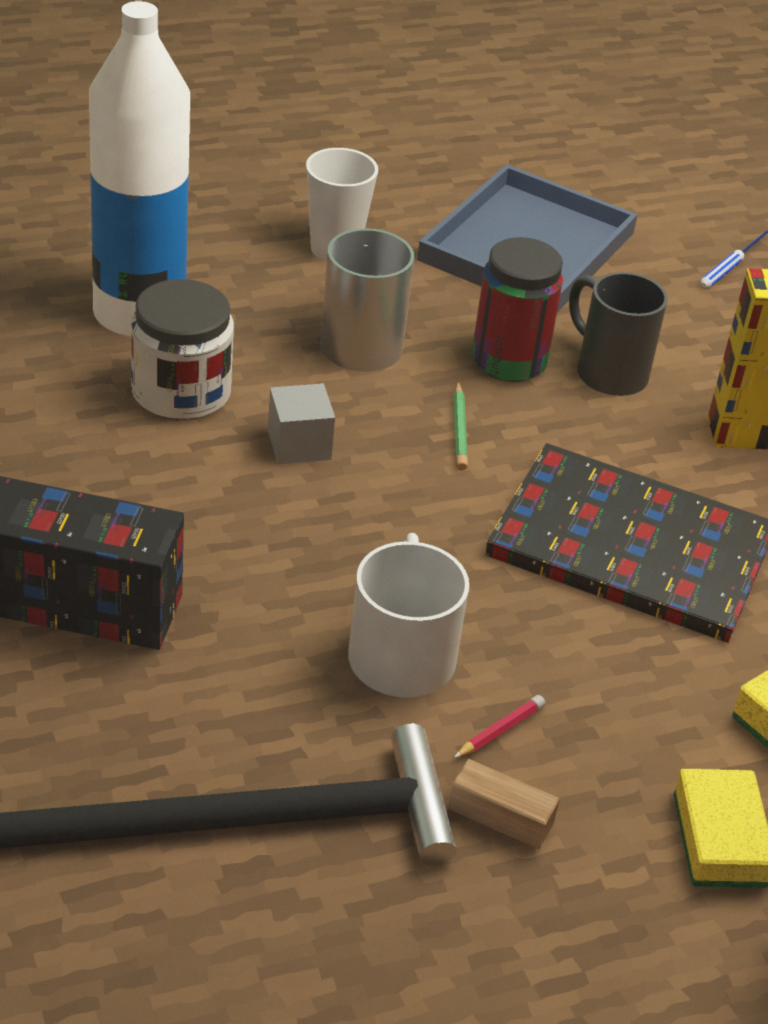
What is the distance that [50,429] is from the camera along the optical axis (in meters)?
1.61

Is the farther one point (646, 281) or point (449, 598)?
point (646, 281)

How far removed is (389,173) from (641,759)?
834mm

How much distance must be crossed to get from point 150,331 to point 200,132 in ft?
1.65

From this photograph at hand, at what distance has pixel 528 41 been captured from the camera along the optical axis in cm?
223.8

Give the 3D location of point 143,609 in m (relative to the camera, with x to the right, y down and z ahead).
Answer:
(-0.184, 0.075, 1.400)

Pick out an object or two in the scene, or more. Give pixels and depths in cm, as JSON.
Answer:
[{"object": "pencil", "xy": [460, 429], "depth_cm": 164.9}, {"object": "sponge", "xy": [723, 828], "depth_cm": 130.7}]

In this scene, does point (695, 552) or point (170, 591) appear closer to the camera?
point (170, 591)

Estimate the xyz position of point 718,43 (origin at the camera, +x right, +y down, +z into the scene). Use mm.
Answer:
(416, -583, 2279)

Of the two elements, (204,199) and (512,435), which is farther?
(204,199)

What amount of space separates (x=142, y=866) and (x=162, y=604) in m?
0.22

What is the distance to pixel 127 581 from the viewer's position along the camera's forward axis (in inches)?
54.48

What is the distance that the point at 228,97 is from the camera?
2072 mm

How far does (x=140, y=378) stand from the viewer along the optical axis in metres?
1.62

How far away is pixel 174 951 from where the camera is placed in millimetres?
1224

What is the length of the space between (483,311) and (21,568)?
0.52 m

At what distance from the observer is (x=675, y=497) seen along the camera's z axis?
62.77 inches

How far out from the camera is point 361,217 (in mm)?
1815
